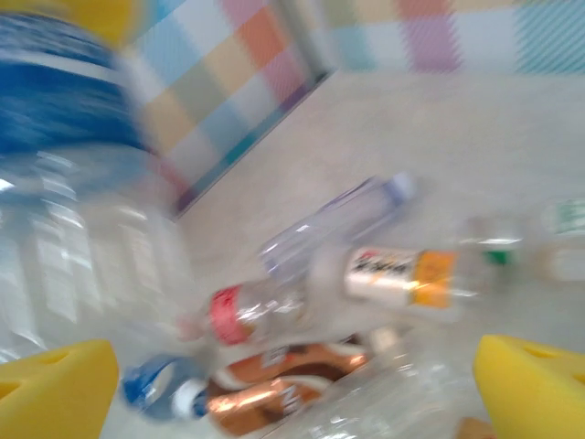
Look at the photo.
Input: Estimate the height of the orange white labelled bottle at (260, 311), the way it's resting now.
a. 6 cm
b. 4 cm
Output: a
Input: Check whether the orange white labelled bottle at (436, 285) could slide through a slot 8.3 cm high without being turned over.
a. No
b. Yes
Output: b
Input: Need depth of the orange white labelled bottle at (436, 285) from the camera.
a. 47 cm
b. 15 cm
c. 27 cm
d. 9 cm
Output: c
